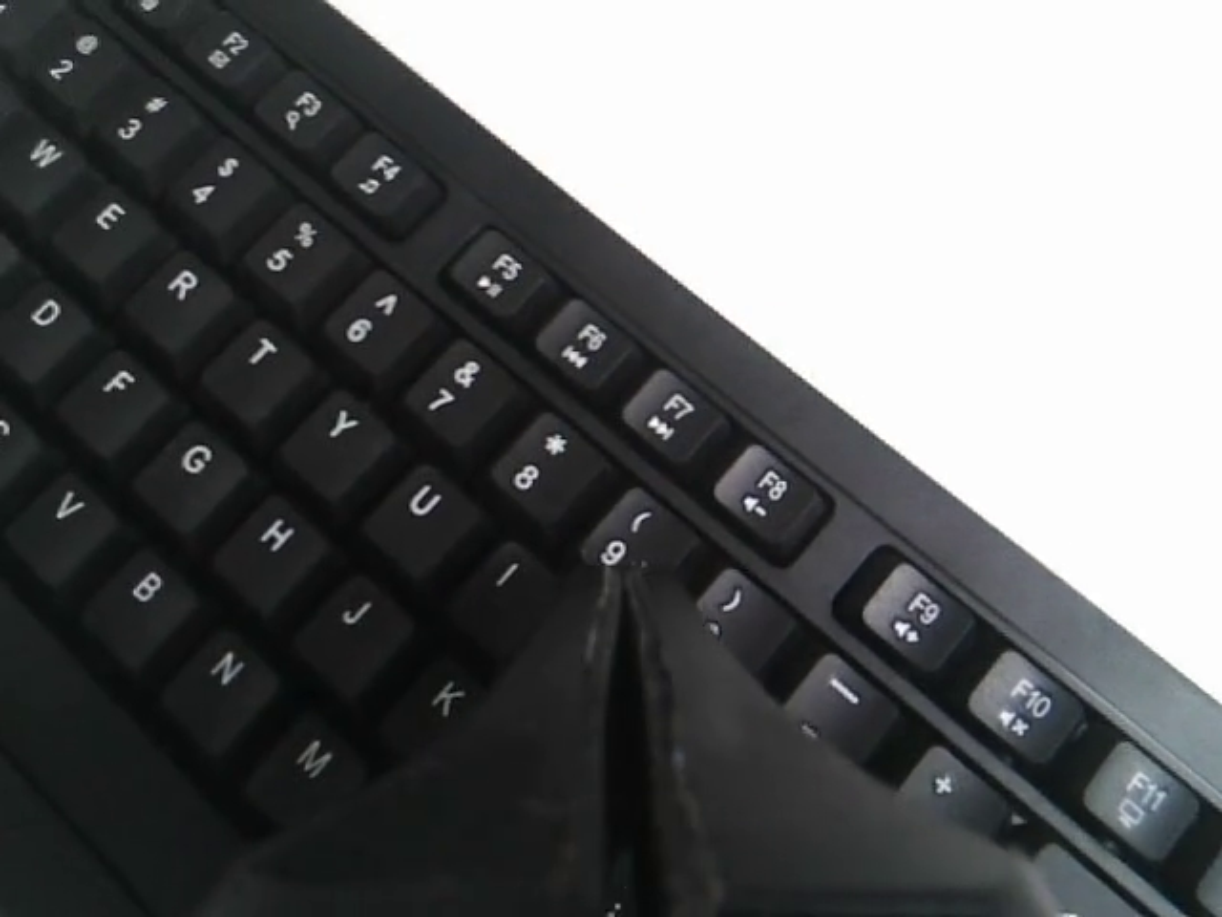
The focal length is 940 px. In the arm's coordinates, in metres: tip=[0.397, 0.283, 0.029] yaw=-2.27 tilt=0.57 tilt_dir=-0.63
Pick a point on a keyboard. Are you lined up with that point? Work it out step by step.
Keyboard: at (340, 383)
Going straight down, the gripper lands at: (623, 673)
Gap right in the image ≈ -0.048 m
Gap up in the image ≈ 0.046 m
Image right, in the arm's axes = (cos(yaw), sin(yaw)) = (cos(-2.27), sin(-2.27)) = (-0.644, -0.765)
Image up, in the arm's axes = (-sin(yaw), cos(yaw)) = (0.765, -0.644)
Move = gap right * image right + gap up * image up = -0.048 * (-0.644, -0.765) + 0.046 * (0.765, -0.644) = (0.066, 0.007) m
Goal = tip + move = (0.397, 0.283) + (0.066, 0.007) = (0.463, 0.290) m
Distance to move = sqrt(0.066^2 + 0.007^2) = 0.066 m
Lined up (within 0.02 m)? 0.066 >= 0.02, so no
